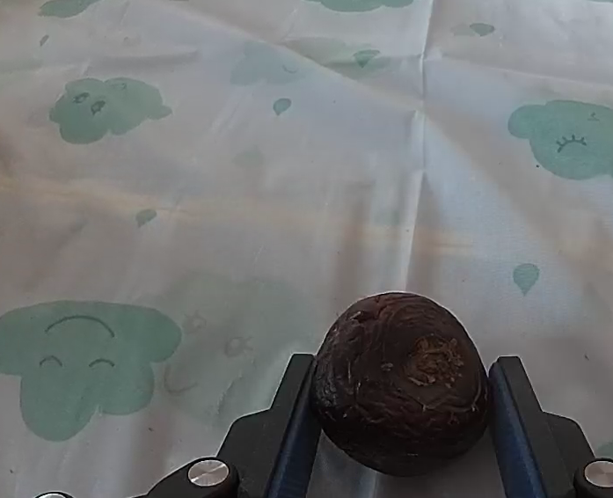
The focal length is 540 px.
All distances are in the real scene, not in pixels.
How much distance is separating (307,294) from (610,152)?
0.12 m

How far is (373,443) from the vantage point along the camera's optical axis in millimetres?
101

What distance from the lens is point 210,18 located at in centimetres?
25.6

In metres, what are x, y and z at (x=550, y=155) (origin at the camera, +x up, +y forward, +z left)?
(0.032, 0.167, -0.081)

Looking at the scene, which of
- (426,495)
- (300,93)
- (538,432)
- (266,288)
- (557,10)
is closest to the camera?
(538,432)

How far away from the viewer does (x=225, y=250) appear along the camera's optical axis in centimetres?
16.1

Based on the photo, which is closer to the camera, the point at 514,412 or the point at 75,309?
the point at 514,412

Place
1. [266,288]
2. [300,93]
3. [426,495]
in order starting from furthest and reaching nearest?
[300,93] > [266,288] > [426,495]

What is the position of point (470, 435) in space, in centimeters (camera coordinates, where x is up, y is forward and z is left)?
(-3.8, 10.3, -3.2)

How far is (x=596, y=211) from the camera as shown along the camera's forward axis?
0.15 meters

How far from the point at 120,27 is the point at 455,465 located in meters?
0.26

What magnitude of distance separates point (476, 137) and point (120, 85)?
15.6 centimetres

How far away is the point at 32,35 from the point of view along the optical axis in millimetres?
285

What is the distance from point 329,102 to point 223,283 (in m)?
0.09

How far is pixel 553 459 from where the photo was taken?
7.7 centimetres

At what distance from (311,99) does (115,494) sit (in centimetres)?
15.0

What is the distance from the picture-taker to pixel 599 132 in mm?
171

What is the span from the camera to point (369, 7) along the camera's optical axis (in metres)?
0.24

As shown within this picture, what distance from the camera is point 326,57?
0.715 feet

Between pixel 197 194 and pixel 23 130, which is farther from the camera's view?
pixel 23 130

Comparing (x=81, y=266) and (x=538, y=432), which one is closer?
(x=538, y=432)

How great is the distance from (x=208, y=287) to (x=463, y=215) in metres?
0.08

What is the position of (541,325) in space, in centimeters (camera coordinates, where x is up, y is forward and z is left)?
(-2.0, 12.9, -6.0)
